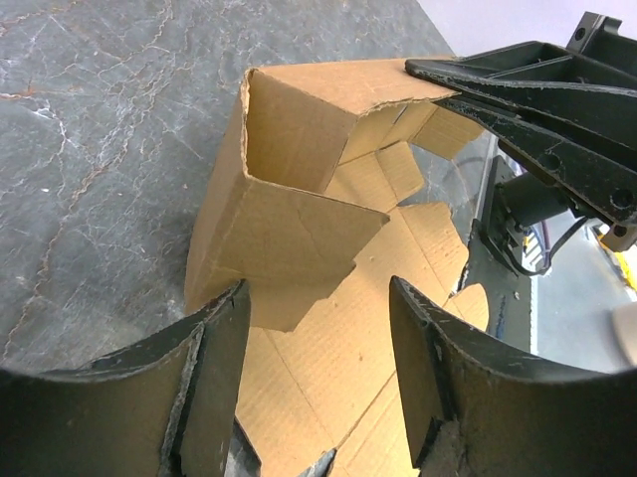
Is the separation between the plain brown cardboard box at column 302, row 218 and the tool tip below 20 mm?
no

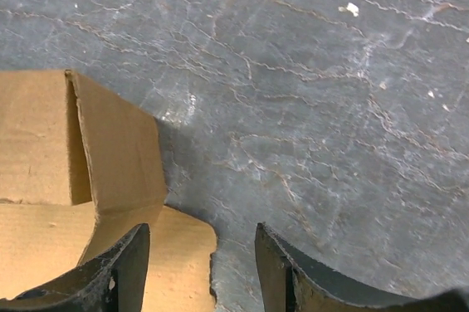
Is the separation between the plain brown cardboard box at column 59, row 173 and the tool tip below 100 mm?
yes

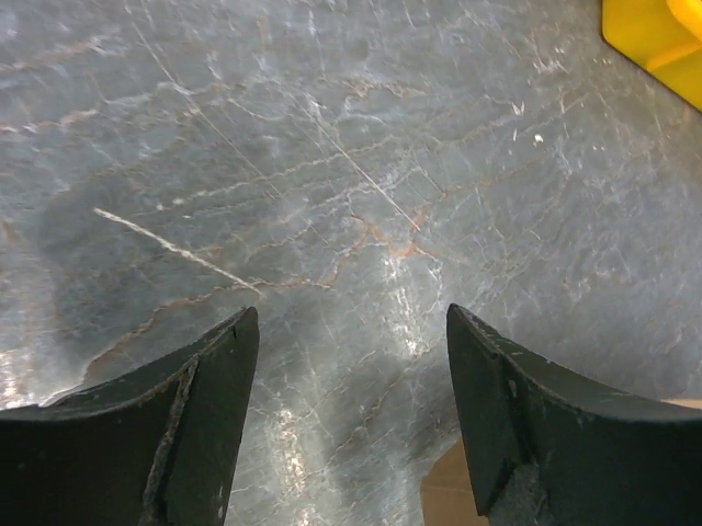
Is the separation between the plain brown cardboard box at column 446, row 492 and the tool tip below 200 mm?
yes

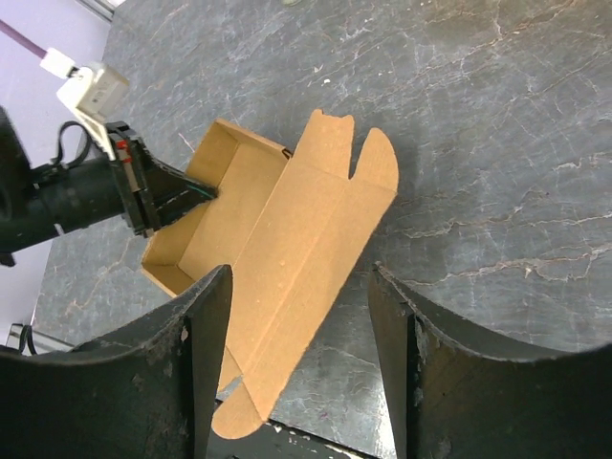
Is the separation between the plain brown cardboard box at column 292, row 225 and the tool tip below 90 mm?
no

